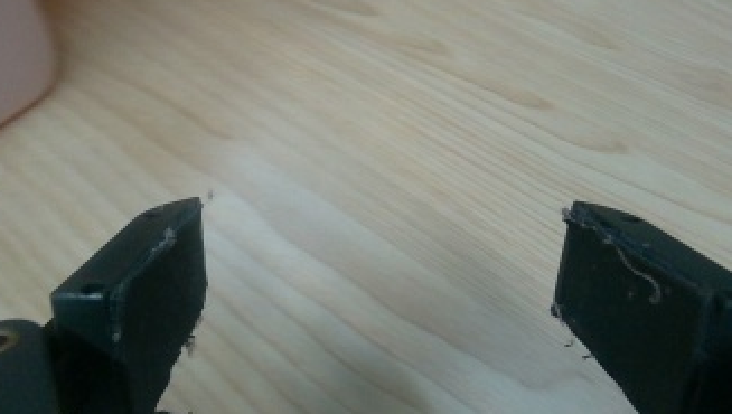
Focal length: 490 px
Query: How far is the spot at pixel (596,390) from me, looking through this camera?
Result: ~139 millimeters
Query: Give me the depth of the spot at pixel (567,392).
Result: ~137 millimeters
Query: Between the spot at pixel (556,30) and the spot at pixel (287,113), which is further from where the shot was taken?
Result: the spot at pixel (556,30)
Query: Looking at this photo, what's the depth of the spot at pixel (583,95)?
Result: ~202 millimeters
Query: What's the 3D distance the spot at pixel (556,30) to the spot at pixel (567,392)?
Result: ~157 millimeters
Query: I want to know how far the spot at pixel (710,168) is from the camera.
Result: ~192 millimeters
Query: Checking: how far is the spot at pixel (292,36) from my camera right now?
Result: ~192 millimeters
